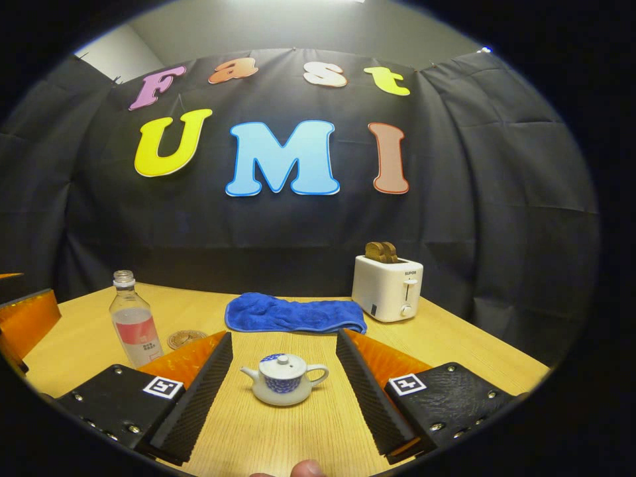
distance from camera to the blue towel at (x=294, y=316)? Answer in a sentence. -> The range from the camera to the blue towel at (x=294, y=316) is 46.2 centimetres.
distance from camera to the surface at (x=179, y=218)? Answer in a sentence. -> The range from the camera to the surface at (x=179, y=218) is 58.7 centimetres.
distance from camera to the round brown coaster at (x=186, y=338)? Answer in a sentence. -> The range from the camera to the round brown coaster at (x=186, y=338) is 31.9 centimetres.
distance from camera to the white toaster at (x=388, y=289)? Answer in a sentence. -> The range from the camera to the white toaster at (x=388, y=289) is 46.4 centimetres.
